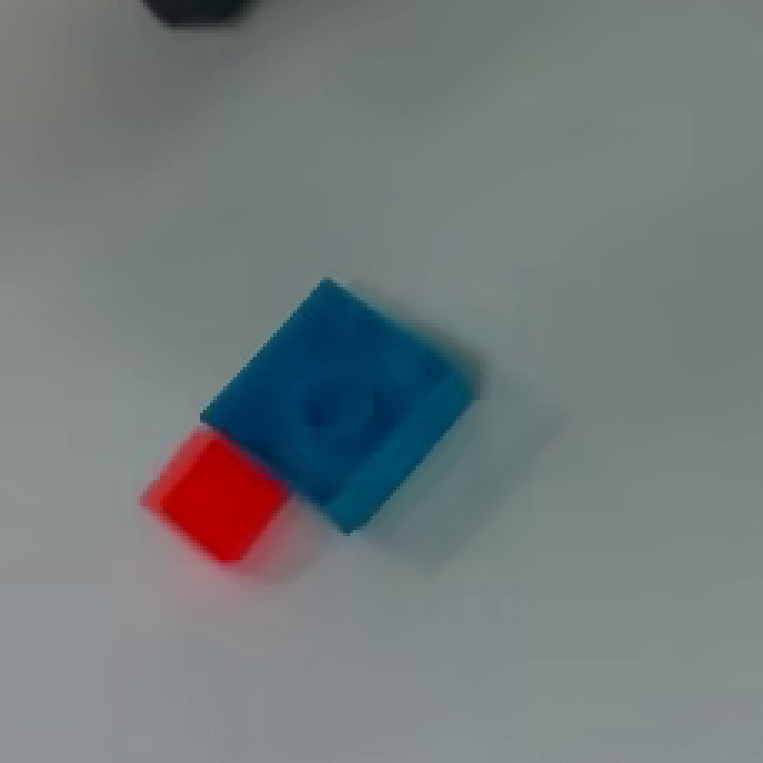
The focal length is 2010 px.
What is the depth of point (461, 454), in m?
0.323
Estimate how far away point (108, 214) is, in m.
0.372
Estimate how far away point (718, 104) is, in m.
0.339
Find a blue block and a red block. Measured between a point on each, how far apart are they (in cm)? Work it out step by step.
Blue block: pixel (348, 394), depth ≈ 32.4 cm
Red block: pixel (214, 494), depth ≈ 32.2 cm
Gap in the image plane ≈ 2.7 cm
Depth gap = 32.4 - 32.2 = 0.2 cm
Total distance = sqrt(gap in the image plane^2 + depth gap^2) = sqrt(2.7^2 + 0.2^2) = 2.7 cm
